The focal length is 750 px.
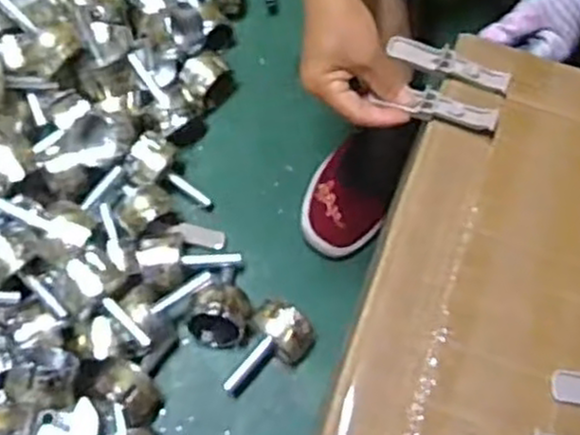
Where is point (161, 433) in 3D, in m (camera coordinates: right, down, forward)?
(-0.134, 0.224, 0.791)

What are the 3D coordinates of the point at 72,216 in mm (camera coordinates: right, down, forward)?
(-219, -2, 751)

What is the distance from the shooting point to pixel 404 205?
56.6cm

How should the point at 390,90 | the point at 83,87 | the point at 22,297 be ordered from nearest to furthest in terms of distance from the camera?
1. the point at 390,90
2. the point at 22,297
3. the point at 83,87

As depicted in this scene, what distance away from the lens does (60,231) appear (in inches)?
29.44

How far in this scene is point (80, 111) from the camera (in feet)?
2.839

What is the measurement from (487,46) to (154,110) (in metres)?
0.408

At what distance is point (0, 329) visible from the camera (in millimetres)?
754

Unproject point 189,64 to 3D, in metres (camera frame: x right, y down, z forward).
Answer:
(-0.122, -0.185, 0.895)

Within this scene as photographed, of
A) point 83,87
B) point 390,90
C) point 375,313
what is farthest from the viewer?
point 83,87

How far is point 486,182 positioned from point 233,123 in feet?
1.398

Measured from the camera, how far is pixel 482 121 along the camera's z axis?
581mm

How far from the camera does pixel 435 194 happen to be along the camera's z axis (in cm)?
56.9

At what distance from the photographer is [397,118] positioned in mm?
587

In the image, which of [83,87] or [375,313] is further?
[83,87]

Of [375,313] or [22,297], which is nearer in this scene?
[375,313]

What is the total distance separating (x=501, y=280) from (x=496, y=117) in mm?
126

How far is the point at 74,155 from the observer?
832 mm

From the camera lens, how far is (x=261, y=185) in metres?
0.898

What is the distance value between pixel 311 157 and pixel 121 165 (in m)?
0.230

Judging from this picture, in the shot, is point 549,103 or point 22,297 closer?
point 549,103

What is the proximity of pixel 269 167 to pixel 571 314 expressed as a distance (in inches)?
17.73

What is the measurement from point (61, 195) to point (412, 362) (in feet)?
1.555
